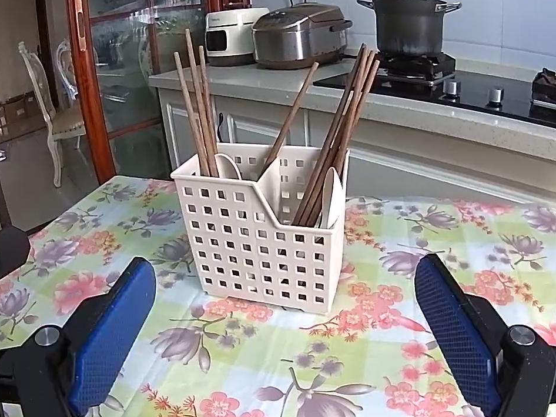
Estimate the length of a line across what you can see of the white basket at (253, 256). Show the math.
Real span ≈ 16.1 cm
Edge pixels: (253, 300), (260, 144)
Apparent span = √((260 − 253)² + (300 − 144)²) = 156 px
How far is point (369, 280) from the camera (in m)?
0.388
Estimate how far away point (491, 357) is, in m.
0.063
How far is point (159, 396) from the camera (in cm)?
25.5
